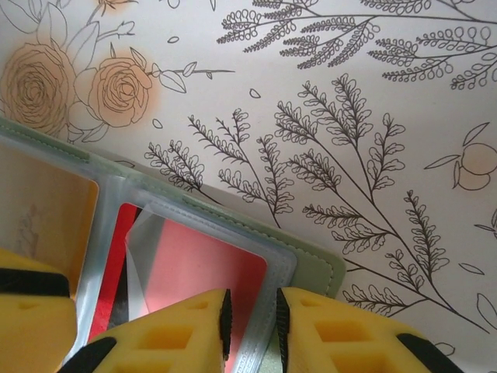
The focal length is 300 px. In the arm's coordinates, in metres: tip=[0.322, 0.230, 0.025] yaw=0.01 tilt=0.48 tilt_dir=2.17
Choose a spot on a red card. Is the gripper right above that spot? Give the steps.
Red card: pixel (198, 272)
Going straight down, the gripper lands at: (258, 295)
Error right in the image ≈ -0.020 m
Error up in the image ≈ 0.007 m
Image right, in the arm's axes = (cos(yaw), sin(yaw)) = (cos(0.01), sin(0.01)) = (1.000, 0.010)
Image up, in the arm's axes = (-sin(yaw), cos(yaw)) = (-0.010, 1.000)
Move = error right × image right + error up × image up = -0.020 × (1.000, 0.010) + 0.007 × (-0.010, 1.000) = (-0.020, 0.007) m
Target = tip + move = (0.322, 0.230) + (-0.020, 0.007) = (0.302, 0.237) m
Length of the move = √((-0.020)² + 0.007²) = 0.021 m
Lined up (within 0.02 m)? 0.021 ≥ 0.02, so no
